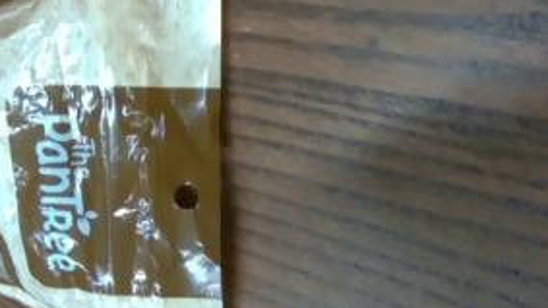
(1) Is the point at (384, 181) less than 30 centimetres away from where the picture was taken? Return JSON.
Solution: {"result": true}
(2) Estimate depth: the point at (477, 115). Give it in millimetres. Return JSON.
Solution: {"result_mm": 171}
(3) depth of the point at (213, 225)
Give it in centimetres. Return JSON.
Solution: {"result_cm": 19.9}
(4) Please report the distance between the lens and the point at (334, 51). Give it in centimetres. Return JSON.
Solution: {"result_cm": 18.4}
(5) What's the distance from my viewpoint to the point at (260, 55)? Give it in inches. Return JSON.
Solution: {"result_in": 7.6}
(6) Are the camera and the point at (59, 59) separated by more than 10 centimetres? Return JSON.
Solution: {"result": true}
